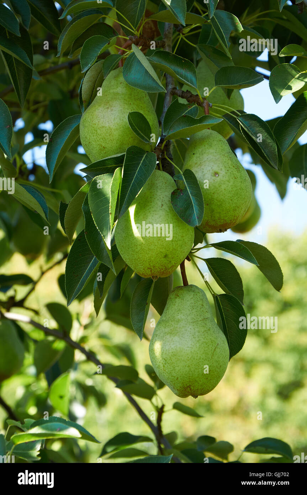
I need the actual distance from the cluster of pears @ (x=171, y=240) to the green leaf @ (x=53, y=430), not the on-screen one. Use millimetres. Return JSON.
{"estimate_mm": 212}
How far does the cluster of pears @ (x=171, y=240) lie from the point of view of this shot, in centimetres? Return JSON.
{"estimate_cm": 58.2}
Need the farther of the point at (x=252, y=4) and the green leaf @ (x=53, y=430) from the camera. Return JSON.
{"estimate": "point at (x=252, y=4)"}
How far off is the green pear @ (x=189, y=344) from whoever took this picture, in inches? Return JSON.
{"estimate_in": 24.1}
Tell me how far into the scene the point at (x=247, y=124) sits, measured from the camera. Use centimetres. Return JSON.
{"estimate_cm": 63.7}
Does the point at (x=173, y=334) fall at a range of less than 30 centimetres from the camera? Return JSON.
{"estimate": false}
